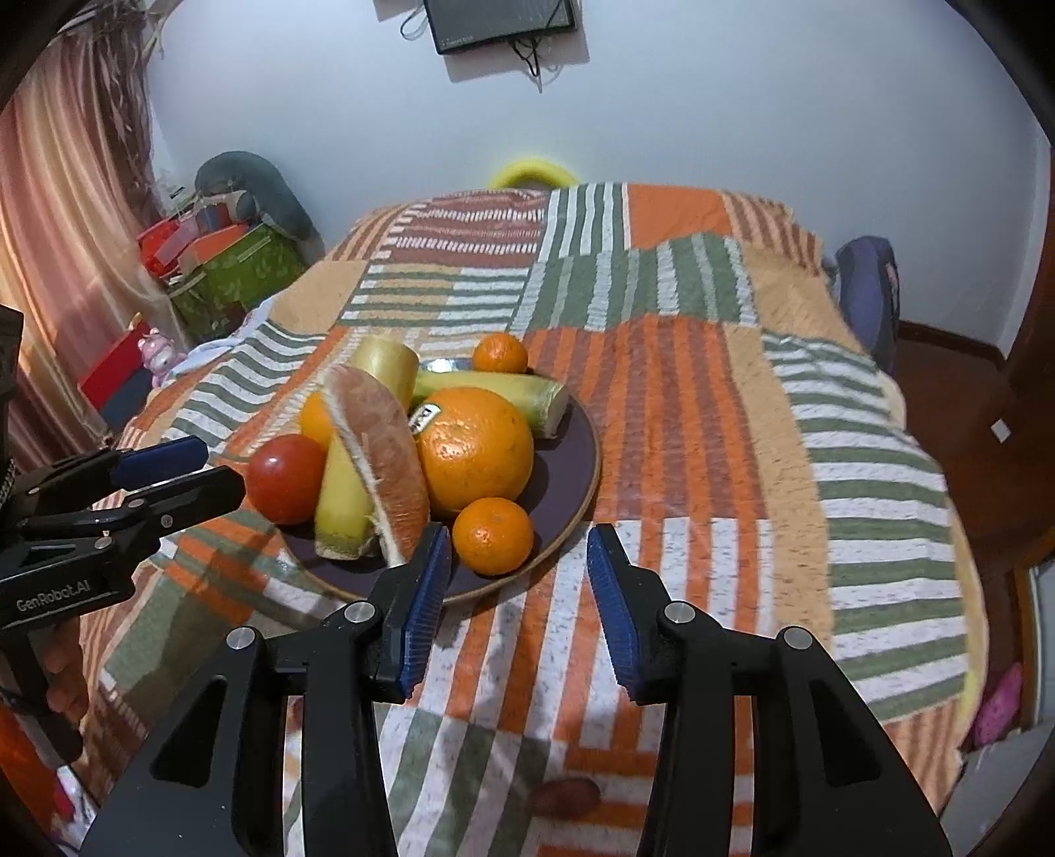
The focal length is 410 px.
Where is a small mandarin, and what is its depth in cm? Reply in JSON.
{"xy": [491, 534], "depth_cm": 16.2}
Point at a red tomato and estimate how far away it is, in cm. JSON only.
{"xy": [284, 477], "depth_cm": 17.9}
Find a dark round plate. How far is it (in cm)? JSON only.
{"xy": [581, 454], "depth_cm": 22.0}
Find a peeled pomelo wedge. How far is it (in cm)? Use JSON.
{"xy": [382, 454], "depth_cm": 14.9}
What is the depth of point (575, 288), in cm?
36.6
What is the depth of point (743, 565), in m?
0.160
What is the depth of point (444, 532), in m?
0.109
